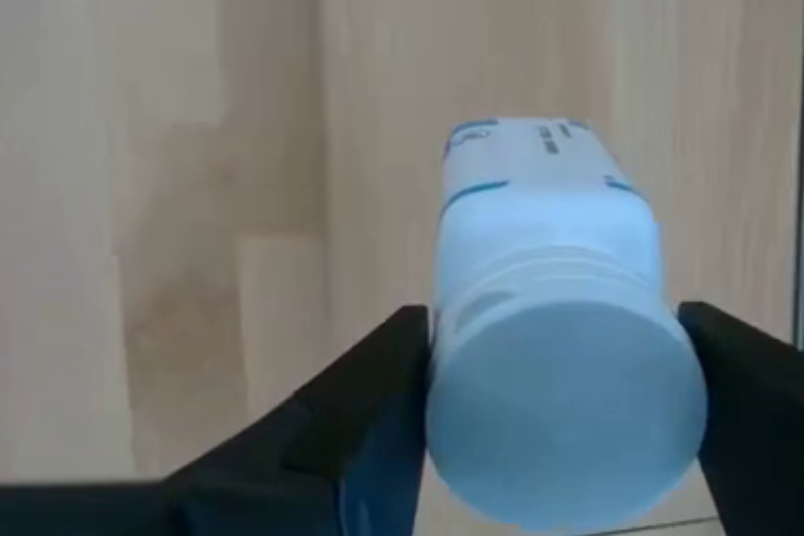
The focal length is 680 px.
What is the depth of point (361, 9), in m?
0.247
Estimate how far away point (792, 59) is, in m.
0.282
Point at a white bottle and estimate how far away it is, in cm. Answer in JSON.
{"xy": [566, 407], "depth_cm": 8.9}
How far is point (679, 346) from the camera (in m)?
0.088
